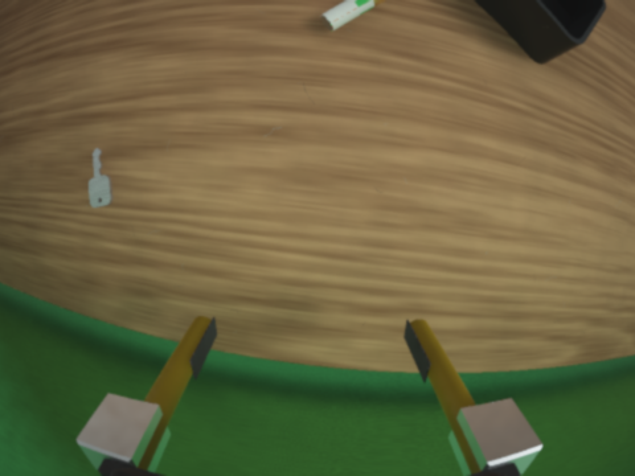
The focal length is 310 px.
What lateral offset do the fingertips have to make up to be aligned with the surface at 445,154 in inches? Roughly is fine.
Right 4 inches
displacement to the key, fingertip origin, gripper axes
Report lengths in inches. Roughly is fine.
Left 7 inches / up 3 inches / forward 3 inches
Please say if the battery is on the left or right of the tool.
Right
The gripper must shift which way to line up with the surface at 87,321, left or right?
Left
